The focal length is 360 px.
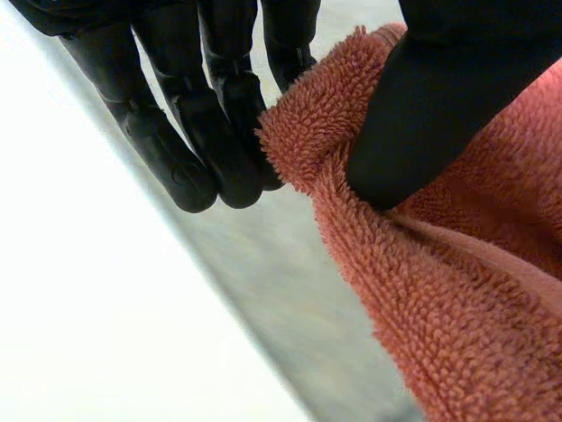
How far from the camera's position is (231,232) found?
53.8 centimetres

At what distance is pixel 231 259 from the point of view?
1.765 feet

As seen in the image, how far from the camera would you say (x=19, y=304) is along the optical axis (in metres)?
0.522

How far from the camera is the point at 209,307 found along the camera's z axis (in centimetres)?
53.3

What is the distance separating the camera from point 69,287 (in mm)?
525

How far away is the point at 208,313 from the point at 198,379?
0.098 meters

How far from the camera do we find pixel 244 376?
1.718 feet

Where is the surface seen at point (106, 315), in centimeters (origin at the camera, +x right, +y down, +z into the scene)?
(-26.2, 15.8, 52.8)

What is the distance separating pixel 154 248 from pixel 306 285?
0.236 metres

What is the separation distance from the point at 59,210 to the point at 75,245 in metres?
0.058

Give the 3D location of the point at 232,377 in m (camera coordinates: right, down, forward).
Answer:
(-0.073, 0.247, 0.524)

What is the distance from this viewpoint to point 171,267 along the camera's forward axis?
1.759 ft

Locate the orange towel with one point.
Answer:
(459, 290)

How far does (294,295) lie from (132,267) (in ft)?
0.817

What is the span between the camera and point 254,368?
1.724ft
